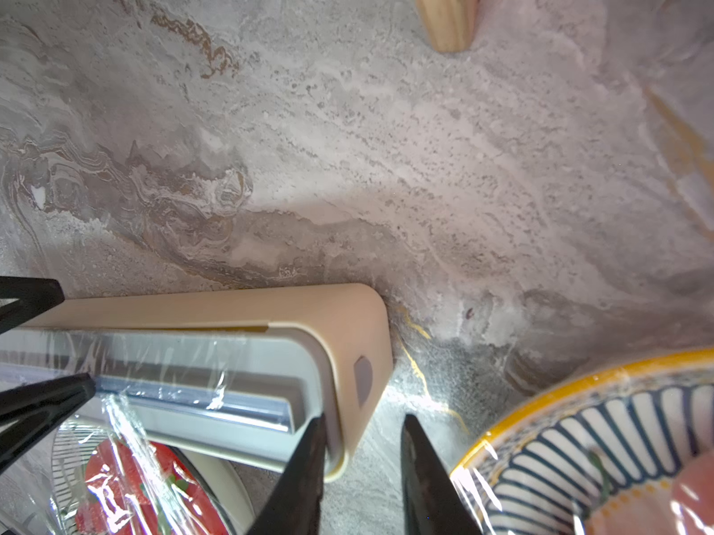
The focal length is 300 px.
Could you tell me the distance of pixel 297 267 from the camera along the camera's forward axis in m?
0.164

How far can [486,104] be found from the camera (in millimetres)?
116

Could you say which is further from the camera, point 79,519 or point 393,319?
point 79,519

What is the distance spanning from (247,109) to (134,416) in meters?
0.147

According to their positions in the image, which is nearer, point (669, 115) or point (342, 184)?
point (669, 115)

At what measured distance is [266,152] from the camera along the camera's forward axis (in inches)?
6.27

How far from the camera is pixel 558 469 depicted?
0.392 feet

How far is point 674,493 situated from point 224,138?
234 mm

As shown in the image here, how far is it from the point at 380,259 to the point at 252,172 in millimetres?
85

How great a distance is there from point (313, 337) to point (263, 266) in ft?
0.288

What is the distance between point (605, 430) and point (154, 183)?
0.263 meters

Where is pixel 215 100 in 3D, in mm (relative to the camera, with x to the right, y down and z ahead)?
(-78, -87, 166)

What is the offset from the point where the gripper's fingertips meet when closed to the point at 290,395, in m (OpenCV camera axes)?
(-0.023, -0.011, 0.000)

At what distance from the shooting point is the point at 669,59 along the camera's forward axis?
0.309ft

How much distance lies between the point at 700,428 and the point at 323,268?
0.502ft

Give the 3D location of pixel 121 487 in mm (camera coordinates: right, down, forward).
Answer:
(-145, 127, 190)

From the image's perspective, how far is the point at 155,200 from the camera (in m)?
0.199

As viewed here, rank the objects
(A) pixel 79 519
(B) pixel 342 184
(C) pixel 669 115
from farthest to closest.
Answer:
(A) pixel 79 519, (B) pixel 342 184, (C) pixel 669 115

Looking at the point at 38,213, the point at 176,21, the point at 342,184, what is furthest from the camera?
the point at 38,213

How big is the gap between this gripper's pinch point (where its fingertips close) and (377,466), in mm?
88

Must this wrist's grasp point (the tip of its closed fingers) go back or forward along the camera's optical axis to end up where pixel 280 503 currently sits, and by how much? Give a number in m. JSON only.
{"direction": "back", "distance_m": 0.031}

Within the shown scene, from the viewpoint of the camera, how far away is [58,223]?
0.816 feet

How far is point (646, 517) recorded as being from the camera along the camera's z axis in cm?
11.0

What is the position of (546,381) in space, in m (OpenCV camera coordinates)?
(0.079, 0.044, 0.125)

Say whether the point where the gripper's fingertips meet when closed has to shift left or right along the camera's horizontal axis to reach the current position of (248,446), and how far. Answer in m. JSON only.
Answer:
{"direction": "left", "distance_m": 0.040}

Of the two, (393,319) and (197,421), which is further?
(393,319)

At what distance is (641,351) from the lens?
0.361 ft
